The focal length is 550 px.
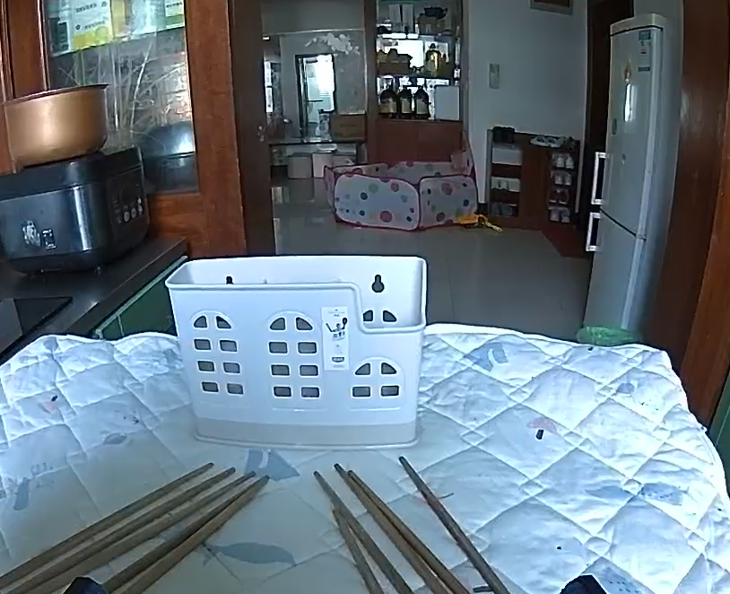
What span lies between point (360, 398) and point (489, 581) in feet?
0.572

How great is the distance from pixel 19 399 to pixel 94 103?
694 millimetres

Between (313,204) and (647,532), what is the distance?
458.6 centimetres

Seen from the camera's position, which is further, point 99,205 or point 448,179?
point 448,179

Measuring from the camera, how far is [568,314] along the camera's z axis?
9.086ft

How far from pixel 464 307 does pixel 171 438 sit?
246.5 cm

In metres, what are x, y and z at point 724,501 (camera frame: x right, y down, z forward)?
(0.304, 0.148, 0.366)

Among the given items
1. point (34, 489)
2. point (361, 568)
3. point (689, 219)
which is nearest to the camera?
point (361, 568)

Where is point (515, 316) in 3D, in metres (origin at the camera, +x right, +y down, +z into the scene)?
(0.757, 0.077, 2.733)

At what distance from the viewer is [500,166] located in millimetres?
4387

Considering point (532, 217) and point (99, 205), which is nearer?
point (99, 205)

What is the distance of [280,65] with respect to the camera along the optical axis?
4.969 metres

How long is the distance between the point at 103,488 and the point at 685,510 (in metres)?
0.467

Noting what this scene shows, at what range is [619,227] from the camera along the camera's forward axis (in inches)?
80.97

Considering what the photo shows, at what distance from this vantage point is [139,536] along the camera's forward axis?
33.6 centimetres

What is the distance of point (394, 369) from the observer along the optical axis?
0.418 metres

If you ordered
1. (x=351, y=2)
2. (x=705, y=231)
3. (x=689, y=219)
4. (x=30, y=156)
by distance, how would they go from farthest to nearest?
(x=351, y=2)
(x=689, y=219)
(x=705, y=231)
(x=30, y=156)

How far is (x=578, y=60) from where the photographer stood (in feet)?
13.202

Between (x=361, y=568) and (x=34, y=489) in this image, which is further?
(x=34, y=489)

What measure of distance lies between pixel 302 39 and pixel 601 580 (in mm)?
5323

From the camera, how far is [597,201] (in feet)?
7.515

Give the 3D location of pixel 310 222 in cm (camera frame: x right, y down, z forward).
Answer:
(-42.0, -59.5, 436.0)

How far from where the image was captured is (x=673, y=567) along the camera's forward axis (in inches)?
12.05
